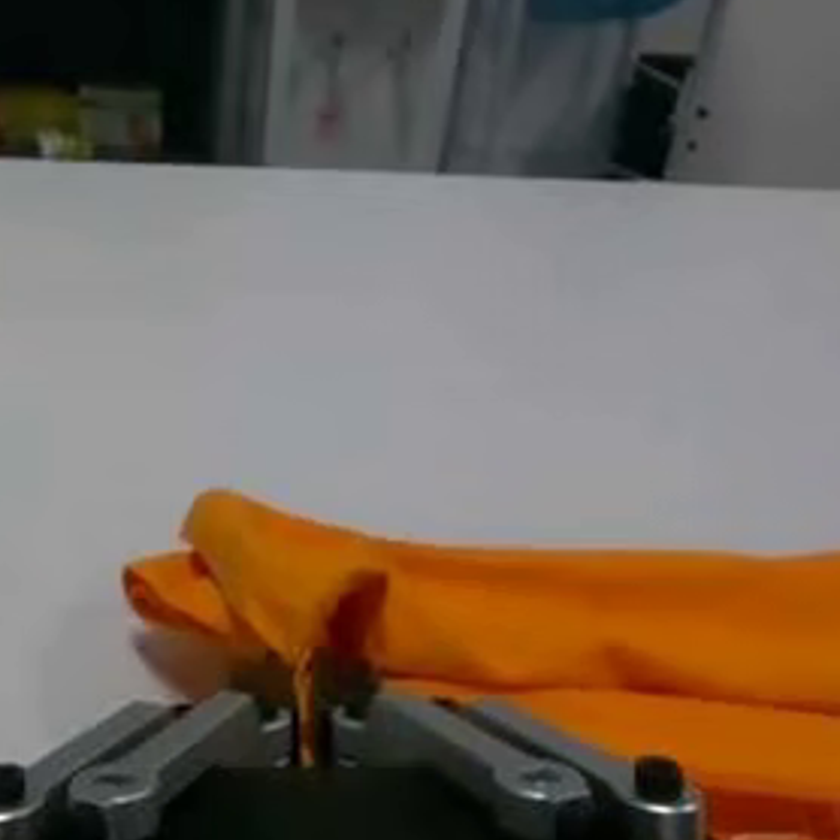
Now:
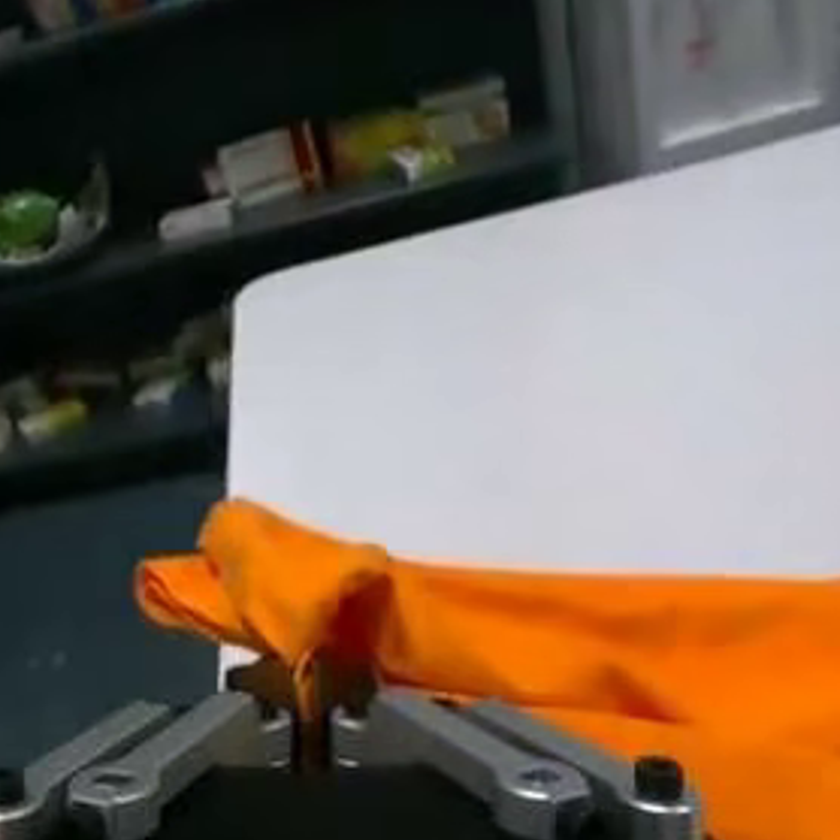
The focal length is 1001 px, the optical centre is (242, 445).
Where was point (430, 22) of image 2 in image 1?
[109, 16]
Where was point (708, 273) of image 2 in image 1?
[13, 248]
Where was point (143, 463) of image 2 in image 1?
out of view
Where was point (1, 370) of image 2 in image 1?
out of view
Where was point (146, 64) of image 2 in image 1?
out of view
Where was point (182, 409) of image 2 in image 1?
out of view
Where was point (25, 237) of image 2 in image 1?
out of view
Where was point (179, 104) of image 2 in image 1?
out of view
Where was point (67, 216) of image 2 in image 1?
out of view
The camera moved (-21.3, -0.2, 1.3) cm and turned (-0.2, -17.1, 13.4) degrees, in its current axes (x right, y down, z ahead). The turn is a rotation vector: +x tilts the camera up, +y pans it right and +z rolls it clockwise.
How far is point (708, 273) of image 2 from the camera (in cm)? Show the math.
Match in image 1: (13, 248)
Lens distortion: small
Corrected for the turn = (13, 248) rotated by (0.2, 17.1, -13.4) degrees = (274, 273)
Shift in x = 274 − 708 = -434 px
Pixels from centre = 274 − 242 = 32 px
Depth = (focal length × move right − pixels from centre × move ahead) / shift = (1001 × (-21.3) − 32 × 1.3) / (-434) = (-21321.3 − 41.6) / (-434) = -21362.9 / (-434) = 49.2 cm
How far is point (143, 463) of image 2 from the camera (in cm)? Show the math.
Match in image 1: out of view, so can't triangulate
Depth ≈ 203.1 cm
